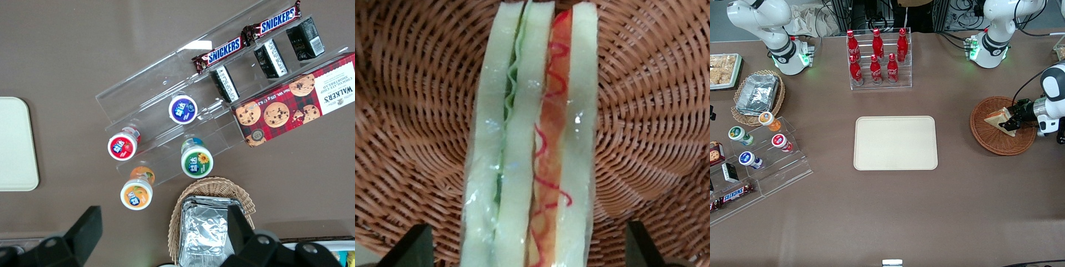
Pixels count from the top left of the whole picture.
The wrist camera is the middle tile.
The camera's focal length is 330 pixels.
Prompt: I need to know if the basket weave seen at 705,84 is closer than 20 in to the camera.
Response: Yes.

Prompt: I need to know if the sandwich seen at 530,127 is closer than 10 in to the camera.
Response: Yes.

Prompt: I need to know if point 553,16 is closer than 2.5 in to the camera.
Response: No.

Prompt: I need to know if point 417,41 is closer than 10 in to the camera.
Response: Yes.

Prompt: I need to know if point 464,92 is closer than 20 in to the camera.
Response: Yes.

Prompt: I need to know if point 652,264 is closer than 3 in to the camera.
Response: No.

